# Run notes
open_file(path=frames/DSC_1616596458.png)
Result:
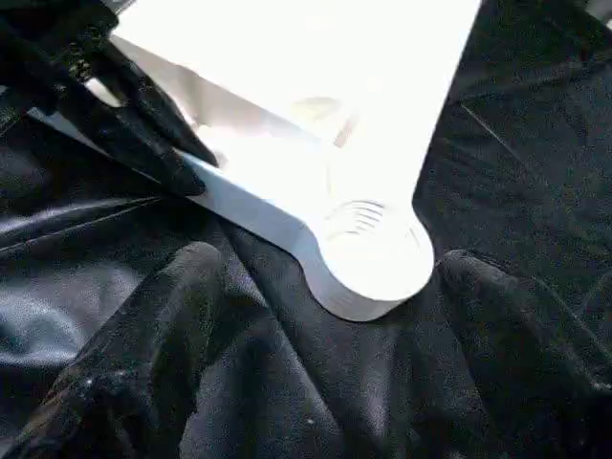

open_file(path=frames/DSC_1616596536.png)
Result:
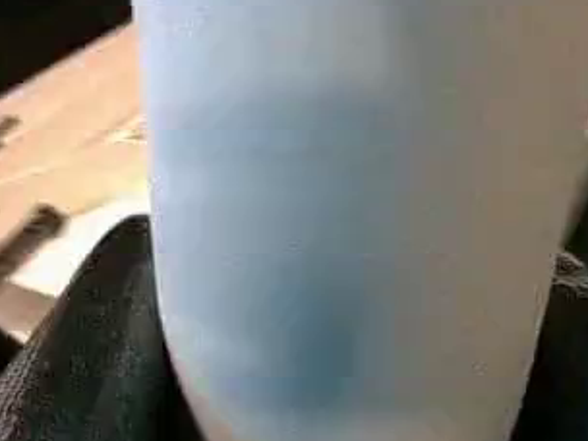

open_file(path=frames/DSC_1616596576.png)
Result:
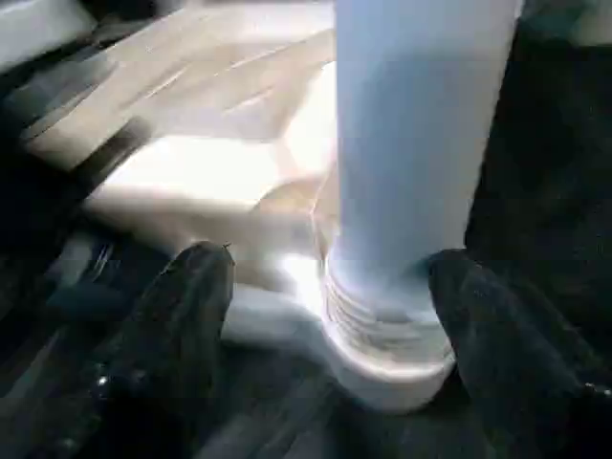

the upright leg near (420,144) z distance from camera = 8.2 centimeters
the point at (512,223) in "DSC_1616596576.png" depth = 19.4 centimeters
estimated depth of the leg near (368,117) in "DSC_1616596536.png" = 5.2 centimeters
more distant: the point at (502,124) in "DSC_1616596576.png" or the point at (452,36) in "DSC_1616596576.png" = the point at (502,124) in "DSC_1616596576.png"
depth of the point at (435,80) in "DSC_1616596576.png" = 7.4 centimeters
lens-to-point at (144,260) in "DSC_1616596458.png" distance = 16.2 centimeters
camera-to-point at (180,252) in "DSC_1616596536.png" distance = 6.4 centimeters
